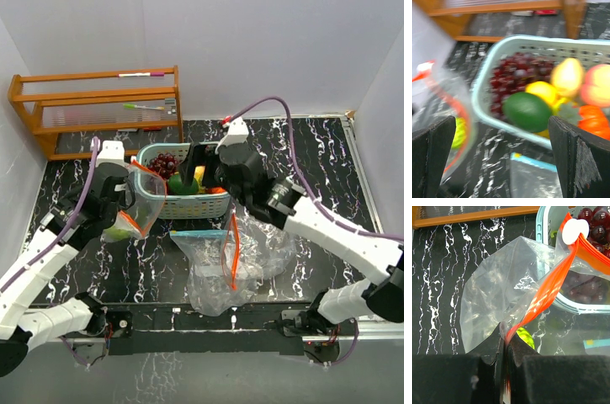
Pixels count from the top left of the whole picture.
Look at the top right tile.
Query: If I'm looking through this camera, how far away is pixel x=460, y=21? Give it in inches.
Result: 27.1 inches
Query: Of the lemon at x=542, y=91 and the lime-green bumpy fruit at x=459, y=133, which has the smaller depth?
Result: The lime-green bumpy fruit
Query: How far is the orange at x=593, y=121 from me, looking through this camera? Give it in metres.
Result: 0.262 metres
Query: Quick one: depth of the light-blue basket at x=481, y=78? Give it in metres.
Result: 0.343 metres
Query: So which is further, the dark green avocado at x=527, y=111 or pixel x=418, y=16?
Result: Pixel x=418, y=16
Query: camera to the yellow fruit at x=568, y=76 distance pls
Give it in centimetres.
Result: 31.6 centimetres
